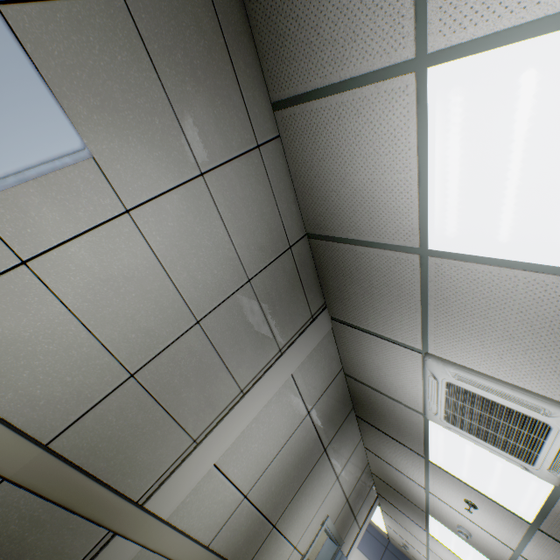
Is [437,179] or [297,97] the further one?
[297,97]

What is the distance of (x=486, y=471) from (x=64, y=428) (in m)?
3.56

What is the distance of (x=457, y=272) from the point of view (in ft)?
5.64

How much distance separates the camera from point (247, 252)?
2.06 metres

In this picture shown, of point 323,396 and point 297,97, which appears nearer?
point 297,97

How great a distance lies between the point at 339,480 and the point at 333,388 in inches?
74.7

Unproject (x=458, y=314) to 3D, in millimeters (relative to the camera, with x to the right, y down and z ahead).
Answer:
(1203, 233, 1892)

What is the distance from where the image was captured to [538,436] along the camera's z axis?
6.46 feet

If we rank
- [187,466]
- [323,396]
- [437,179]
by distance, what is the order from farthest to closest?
[323,396]
[187,466]
[437,179]

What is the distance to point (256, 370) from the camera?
7.91 feet

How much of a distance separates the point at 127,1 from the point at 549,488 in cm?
427

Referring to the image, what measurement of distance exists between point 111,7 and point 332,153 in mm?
1283

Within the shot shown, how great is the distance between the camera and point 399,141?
150 cm

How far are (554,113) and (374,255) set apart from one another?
1159 mm

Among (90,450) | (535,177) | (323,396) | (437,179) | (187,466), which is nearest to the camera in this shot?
(535,177)

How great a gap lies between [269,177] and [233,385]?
164 cm

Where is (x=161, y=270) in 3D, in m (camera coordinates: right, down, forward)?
(-0.70, -0.05, 1.64)

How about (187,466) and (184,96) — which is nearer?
(184,96)

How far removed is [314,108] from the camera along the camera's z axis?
1.71 metres

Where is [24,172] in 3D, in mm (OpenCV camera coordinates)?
(-946, -397, 1038)

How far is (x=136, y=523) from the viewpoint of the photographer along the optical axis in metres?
1.85

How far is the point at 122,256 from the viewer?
1.48 metres

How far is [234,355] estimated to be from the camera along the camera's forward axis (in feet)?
7.20
